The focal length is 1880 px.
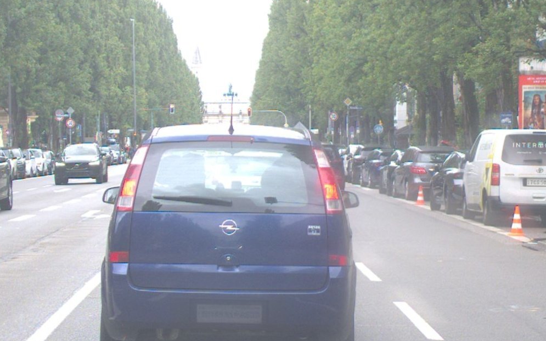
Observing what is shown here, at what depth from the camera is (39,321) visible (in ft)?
51.7

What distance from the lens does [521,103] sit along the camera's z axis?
69.2m

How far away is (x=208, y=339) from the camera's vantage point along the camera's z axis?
37.1 ft

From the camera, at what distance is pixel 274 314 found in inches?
446

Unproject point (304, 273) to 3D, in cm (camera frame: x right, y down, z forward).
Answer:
(19, 62, 1140)

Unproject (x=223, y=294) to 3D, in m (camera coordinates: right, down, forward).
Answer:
(-0.30, 0.75, 11.36)

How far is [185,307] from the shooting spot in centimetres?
1140

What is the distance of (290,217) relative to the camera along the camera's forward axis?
457 inches

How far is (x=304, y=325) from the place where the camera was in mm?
11352

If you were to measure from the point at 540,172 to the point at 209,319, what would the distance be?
24589 millimetres

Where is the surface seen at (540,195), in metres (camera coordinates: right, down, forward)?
(5.03, 0.48, 35.34)

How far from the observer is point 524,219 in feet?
117

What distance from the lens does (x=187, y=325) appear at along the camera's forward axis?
11.3 metres
